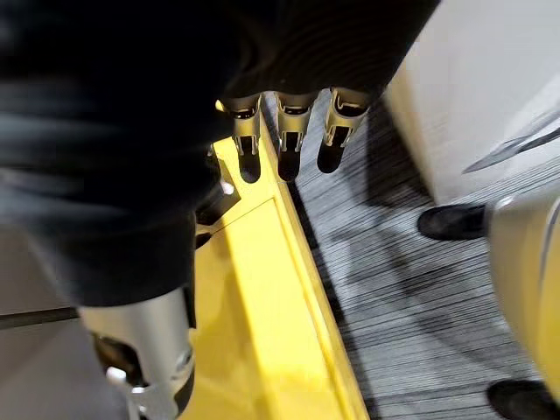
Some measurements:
Can you tell me which is farther away, pixel (182, 390) or pixel (292, 335)?
pixel (292, 335)
Check if pixel (366, 171) is closer to camera than pixel (402, 29).
no
Compute the norm of the vector from pixel (366, 171) to pixel (182, 390). Answer in centimeters. No need to be exact. Say it as you would aloud.
fifty-seven centimetres
Pixel (469, 277) — depth? Answer in centimeters. No need to be exact. Say it as you would aloud.
forty-eight centimetres
